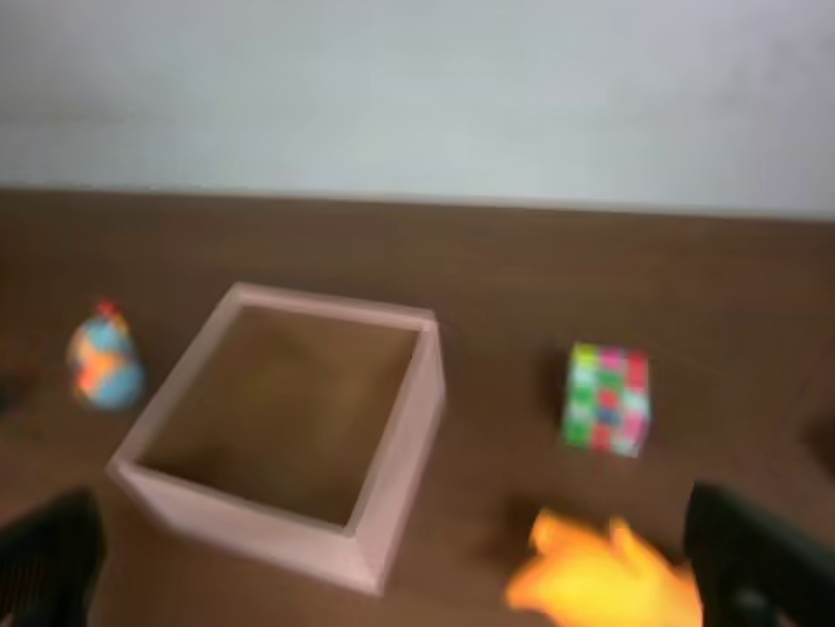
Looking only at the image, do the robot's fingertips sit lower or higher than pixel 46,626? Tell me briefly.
In the image, the robot's fingertips appear higher than pixel 46,626.
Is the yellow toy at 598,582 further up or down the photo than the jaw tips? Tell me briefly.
In the photo, the yellow toy at 598,582 appears further down.
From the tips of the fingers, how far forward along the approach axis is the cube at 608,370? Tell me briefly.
Approximately 32.0 cm.
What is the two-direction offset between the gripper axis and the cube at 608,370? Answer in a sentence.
Move the gripper 18.0 cm to the right and 16.2 cm down.
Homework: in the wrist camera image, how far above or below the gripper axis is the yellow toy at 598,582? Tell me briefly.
Target offset 22.1 cm down.
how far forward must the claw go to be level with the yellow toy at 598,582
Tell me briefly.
Estimated 17.2 cm.
